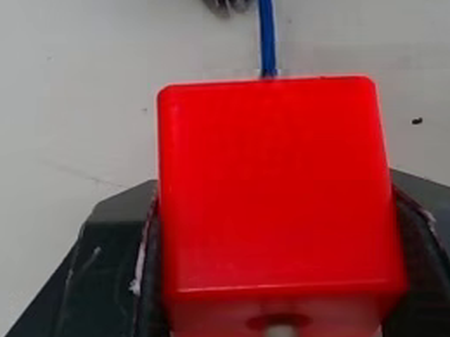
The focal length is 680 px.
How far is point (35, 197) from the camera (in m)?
0.11
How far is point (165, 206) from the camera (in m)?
0.08
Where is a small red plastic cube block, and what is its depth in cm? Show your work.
Pixel: (277, 204)
Edges: (275, 81), (285, 321)
Apparent span = √((285 − 275)² + (321 − 81)²) = 240 px
Actual span ≈ 3.0 cm
Depth = focal length × actual span / apparent span = 680 × 3.0 / 240 = 8.5 cm
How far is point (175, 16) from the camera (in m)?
0.12
